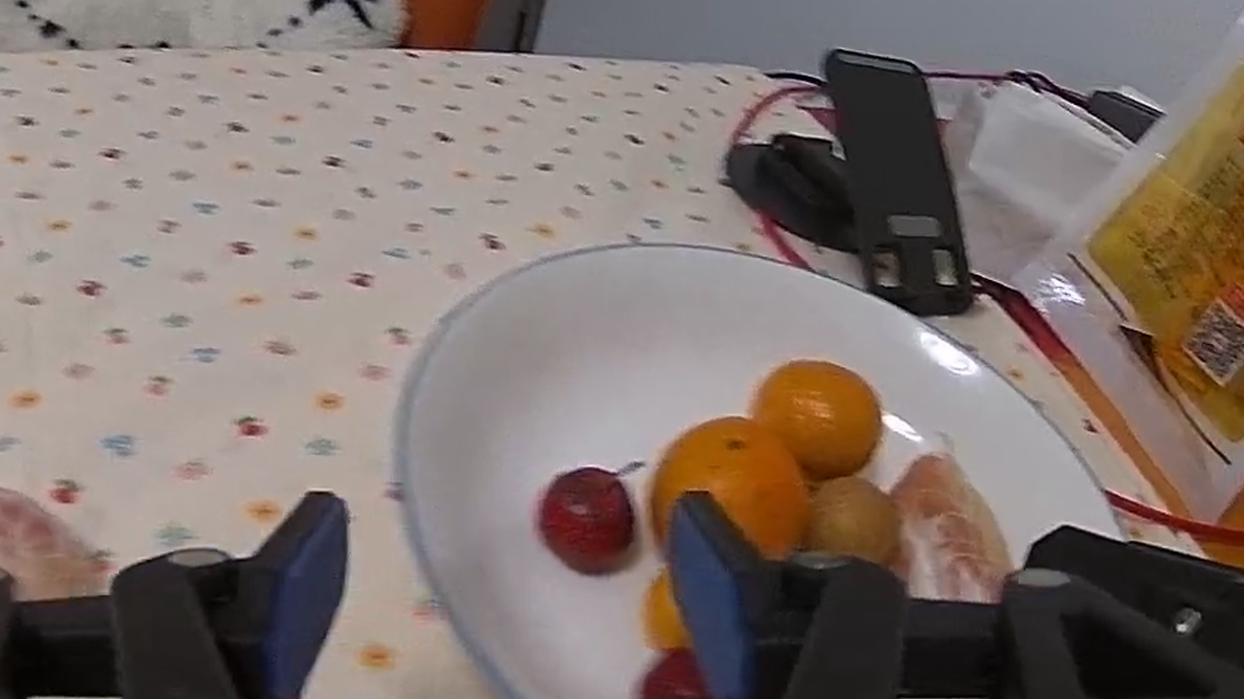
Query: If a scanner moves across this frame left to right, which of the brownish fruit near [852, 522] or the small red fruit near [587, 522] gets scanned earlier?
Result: the small red fruit
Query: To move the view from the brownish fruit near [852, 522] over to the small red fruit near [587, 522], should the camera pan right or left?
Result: left
